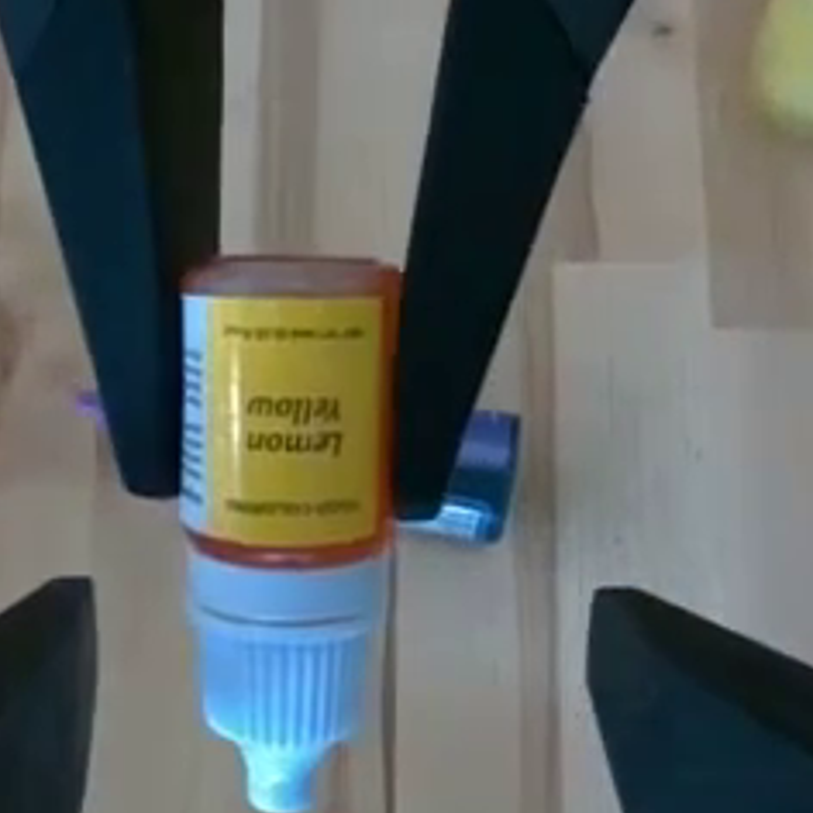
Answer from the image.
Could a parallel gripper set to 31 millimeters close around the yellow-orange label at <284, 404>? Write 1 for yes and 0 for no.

1

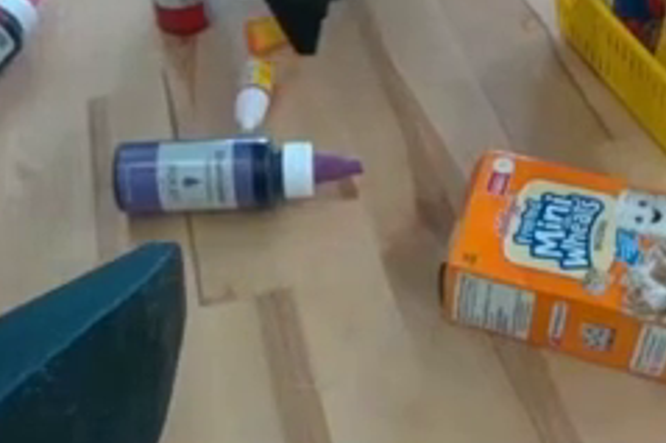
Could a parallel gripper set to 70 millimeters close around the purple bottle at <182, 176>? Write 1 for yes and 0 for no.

1

